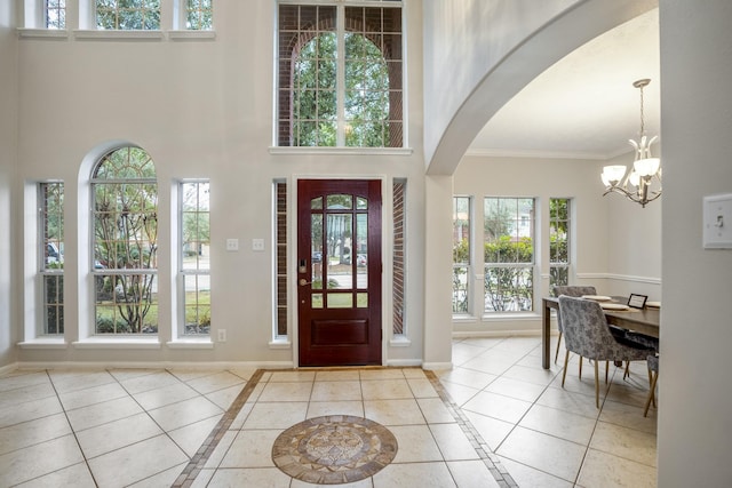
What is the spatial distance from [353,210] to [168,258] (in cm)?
203

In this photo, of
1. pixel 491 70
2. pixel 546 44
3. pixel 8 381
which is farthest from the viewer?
pixel 8 381

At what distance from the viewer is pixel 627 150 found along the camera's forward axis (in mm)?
4746

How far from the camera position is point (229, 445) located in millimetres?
2180

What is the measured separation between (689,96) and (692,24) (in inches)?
6.9

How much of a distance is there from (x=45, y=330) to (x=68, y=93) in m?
2.59

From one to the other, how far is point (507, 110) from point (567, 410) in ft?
9.50

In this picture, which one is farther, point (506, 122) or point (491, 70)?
point (506, 122)

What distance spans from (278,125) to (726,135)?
11.9ft

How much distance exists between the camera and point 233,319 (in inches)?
139

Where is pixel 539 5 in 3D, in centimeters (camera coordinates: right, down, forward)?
(75, -104, 145)

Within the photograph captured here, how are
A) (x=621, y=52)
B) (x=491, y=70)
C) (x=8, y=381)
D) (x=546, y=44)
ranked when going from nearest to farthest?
(x=546, y=44) → (x=491, y=70) → (x=621, y=52) → (x=8, y=381)

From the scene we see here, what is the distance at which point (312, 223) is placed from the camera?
3.56 meters

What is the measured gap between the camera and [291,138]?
3.72 meters

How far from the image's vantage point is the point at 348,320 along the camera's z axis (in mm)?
3570

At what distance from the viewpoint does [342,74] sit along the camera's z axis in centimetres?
371

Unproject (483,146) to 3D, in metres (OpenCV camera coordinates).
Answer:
(1.67, -1.39, 4.74)

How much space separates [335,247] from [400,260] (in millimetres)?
770

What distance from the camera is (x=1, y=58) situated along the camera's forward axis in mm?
3379

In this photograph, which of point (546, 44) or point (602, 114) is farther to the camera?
point (602, 114)

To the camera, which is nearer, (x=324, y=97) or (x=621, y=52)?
(x=621, y=52)

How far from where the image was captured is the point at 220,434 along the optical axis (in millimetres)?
2297

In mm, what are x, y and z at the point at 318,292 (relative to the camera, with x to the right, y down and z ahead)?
(-508, 514, 3561)
